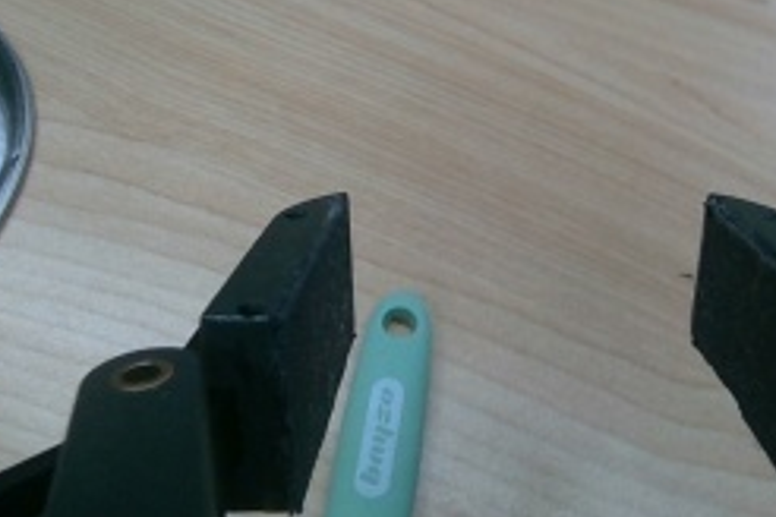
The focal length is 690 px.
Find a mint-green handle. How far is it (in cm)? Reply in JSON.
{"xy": [373, 474], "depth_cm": 13.8}
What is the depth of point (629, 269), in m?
0.182
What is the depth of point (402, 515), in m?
0.136
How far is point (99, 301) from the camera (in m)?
0.159
